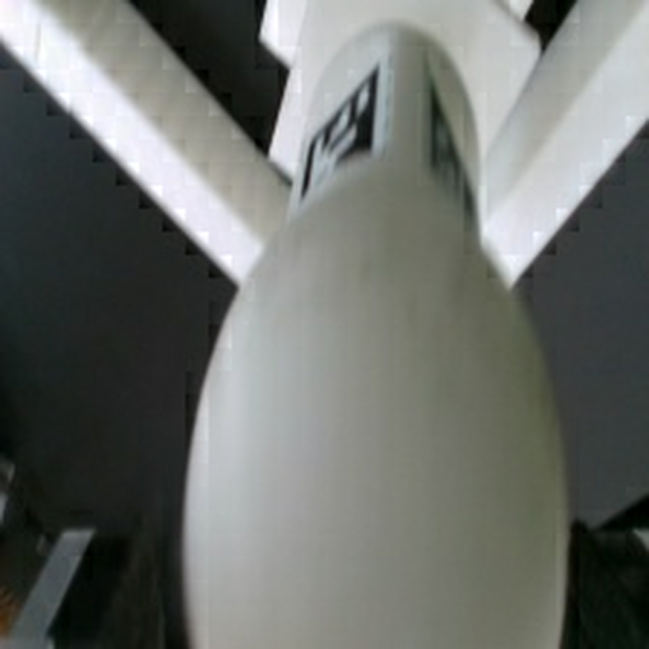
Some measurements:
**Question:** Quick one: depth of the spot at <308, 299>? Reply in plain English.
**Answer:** Measured from the camera, the spot at <308, 299> is 6.5 cm away.

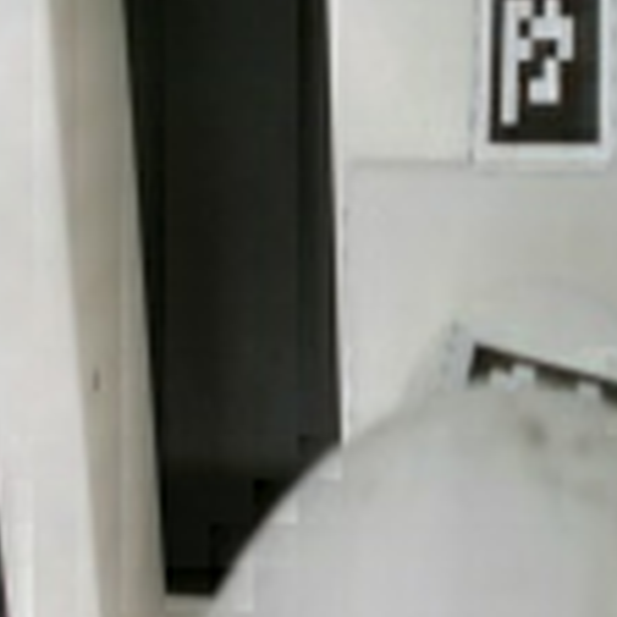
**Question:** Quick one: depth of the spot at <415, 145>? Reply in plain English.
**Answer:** Measured from the camera, the spot at <415, 145> is 17.6 cm away.

